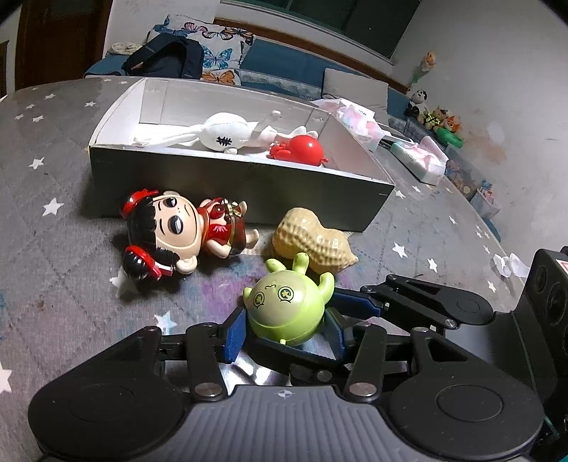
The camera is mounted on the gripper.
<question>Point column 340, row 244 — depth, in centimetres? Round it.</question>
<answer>22</answer>
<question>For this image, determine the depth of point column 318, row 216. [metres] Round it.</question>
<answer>0.26</answer>
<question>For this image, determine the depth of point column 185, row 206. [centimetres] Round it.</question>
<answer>16</answer>
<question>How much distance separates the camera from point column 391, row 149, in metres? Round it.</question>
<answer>0.56</answer>
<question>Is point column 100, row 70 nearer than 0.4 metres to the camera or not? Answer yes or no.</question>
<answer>No</answer>
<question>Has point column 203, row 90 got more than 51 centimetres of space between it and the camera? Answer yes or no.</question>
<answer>No</answer>
